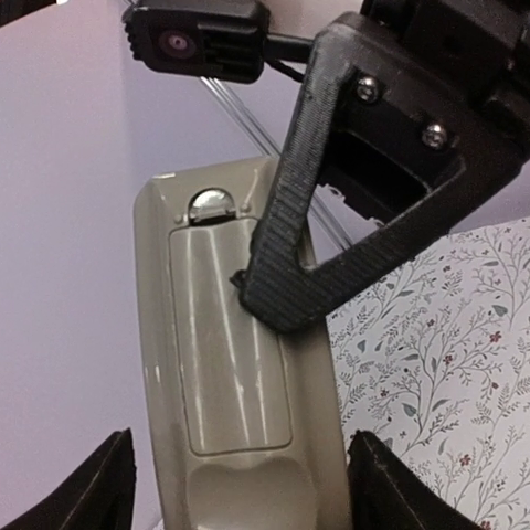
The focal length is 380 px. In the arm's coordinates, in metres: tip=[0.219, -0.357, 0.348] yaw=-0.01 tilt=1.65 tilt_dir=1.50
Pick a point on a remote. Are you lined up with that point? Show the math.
Remote: pixel (222, 375)
Spot straight below the gripper: (242, 451)
Offset right in the picture ≈ 0.015 m (measured in the arm's xy plane; from this camera angle, the point appears left of the landing spot)
Offset up in the picture ≈ -0.004 m
Picture right, in the arm's axes = (cos(yaw), sin(yaw)) = (cos(-0.01), sin(-0.01)) = (1.000, -0.010)
Picture up, in the arm's axes = (-sin(yaw), cos(yaw)) = (0.010, 1.000)
Move = offset right × picture right + offset up × picture up = 0.015 × (1.000, -0.010) + (-0.004) × (0.010, 1.000) = (0.015, -0.004) m
Goal = tip + move = (0.219, -0.357) + (0.015, -0.004) = (0.234, -0.361) m
Distance to move = √(0.015² + (-0.004)²) = 0.016 m
Lined up (within 0.02 m)? 0.016 < 0.02, so yes
